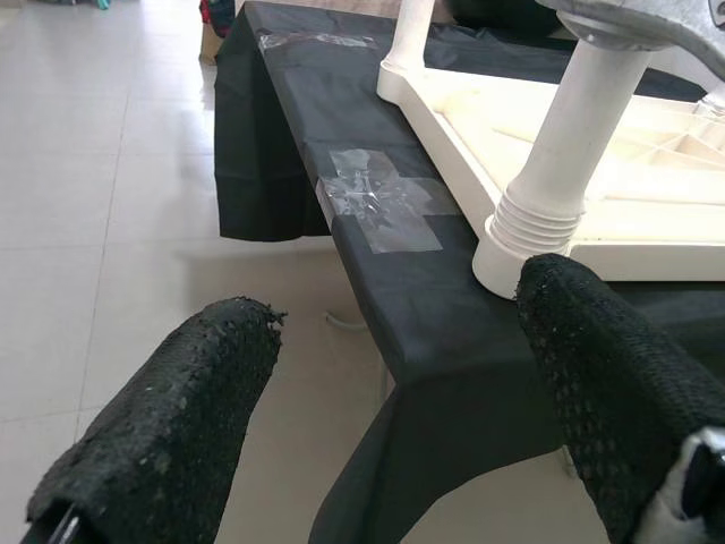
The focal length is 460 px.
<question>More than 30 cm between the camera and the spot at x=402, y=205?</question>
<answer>Yes.</answer>
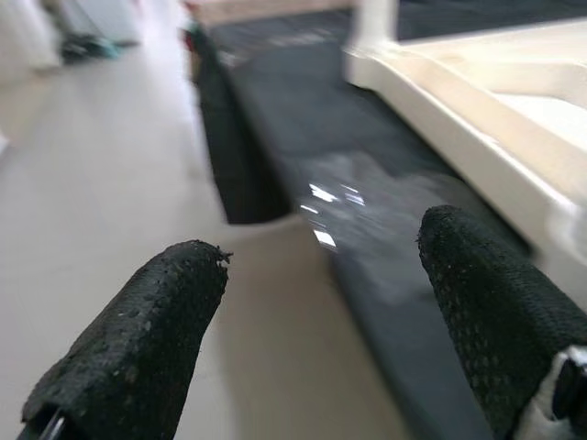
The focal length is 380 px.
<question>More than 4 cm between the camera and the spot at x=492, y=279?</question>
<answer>Yes.</answer>
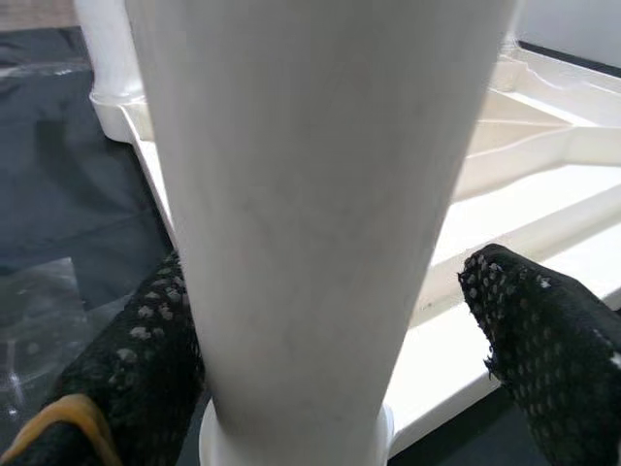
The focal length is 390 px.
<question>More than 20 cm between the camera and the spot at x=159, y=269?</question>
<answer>No.</answer>
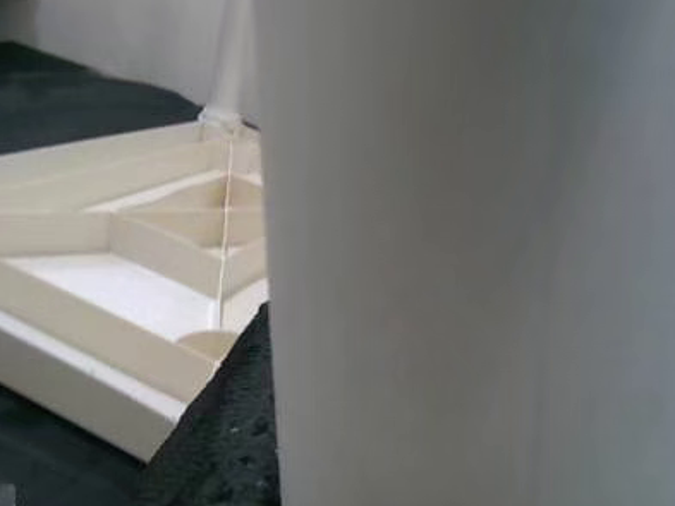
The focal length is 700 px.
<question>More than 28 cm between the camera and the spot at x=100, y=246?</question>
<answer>Yes.</answer>
